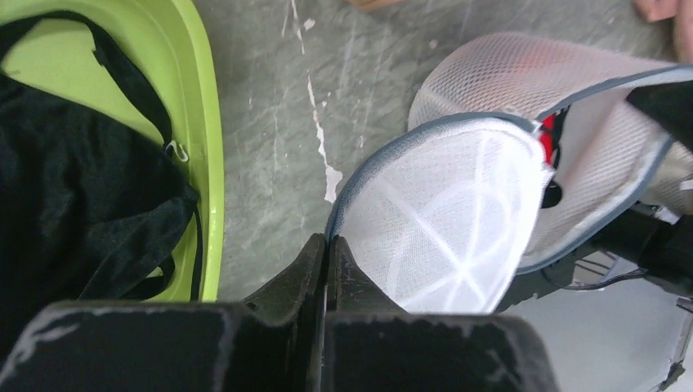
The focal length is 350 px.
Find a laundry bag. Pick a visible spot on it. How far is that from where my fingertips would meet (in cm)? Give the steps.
Where the fingertips would meet: pixel (331, 239), depth ≈ 14.9 cm
Laundry bag: pixel (559, 86), depth ≈ 21.3 cm
Ahead = object depth − fingertip depth = 21.3 − 14.9 = 6.4 cm
Right of the fingertips ≈ 13.6 cm
Down from the fingertips ≈ -8.6 cm
Total distance = √(ahead² + right² + down²) = √(6.4² + 13.6² + (-8.6)²) = 17.3 cm
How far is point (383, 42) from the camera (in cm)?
29.2
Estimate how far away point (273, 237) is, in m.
0.314
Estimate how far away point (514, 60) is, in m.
0.251
